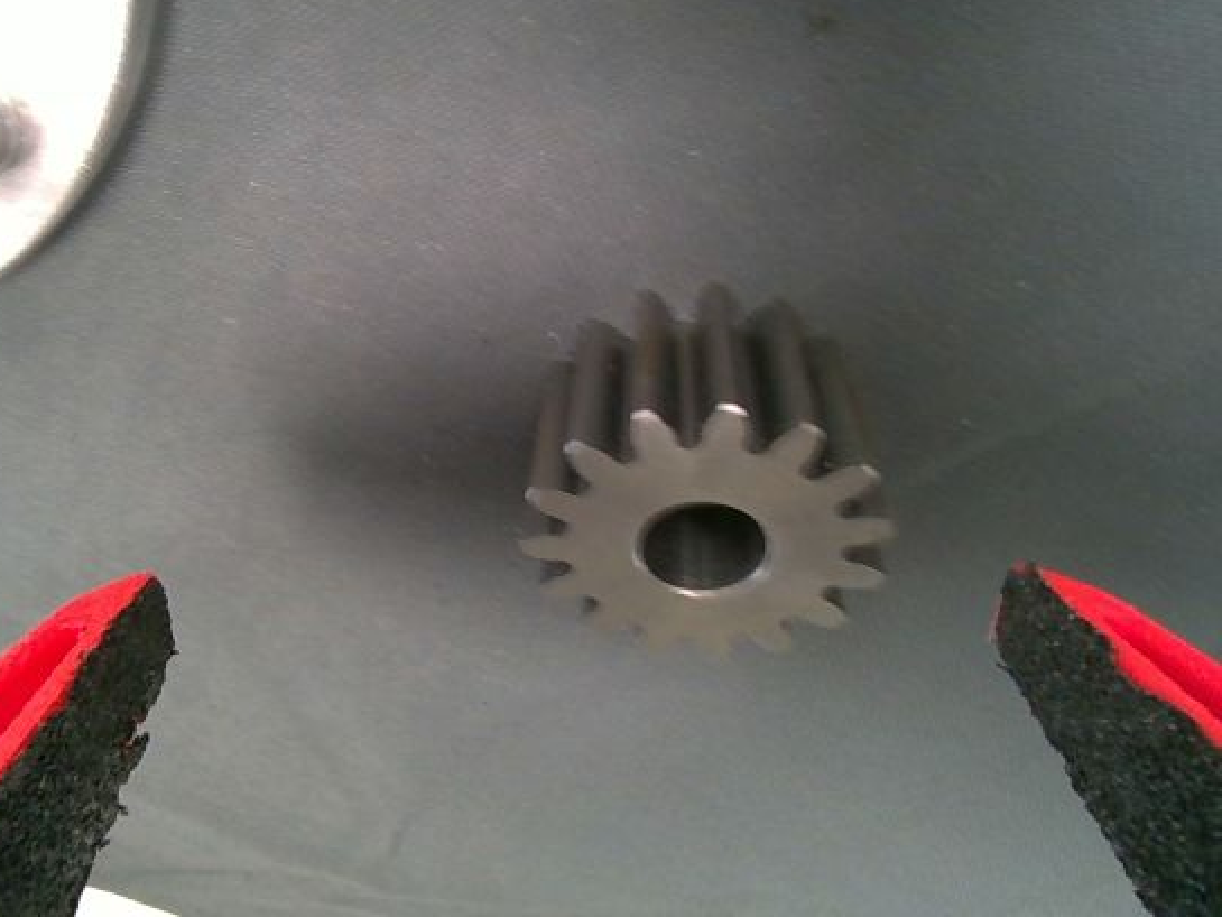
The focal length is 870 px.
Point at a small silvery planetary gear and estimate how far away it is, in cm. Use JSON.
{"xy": [700, 474], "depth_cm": 9.3}
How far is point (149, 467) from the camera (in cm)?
13.8
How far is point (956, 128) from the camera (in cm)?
9.2
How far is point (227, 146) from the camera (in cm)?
10.4
